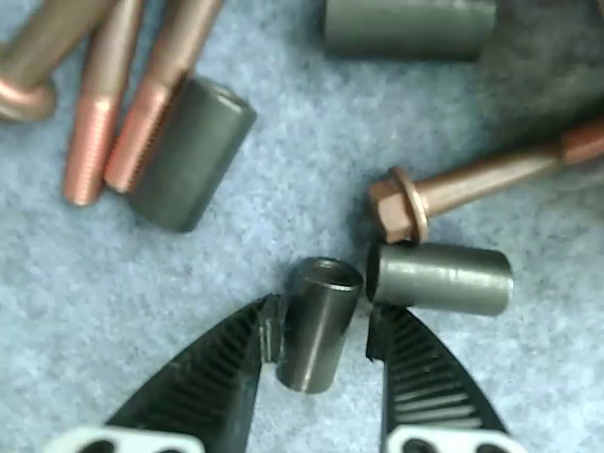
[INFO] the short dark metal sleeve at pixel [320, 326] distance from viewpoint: 10.9 centimeters
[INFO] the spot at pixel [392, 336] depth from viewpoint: 10.3 centimeters
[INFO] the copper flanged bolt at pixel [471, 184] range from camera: 10.3 centimeters
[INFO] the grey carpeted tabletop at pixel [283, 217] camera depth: 11.6 centimeters
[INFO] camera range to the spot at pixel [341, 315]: 10.9 centimeters
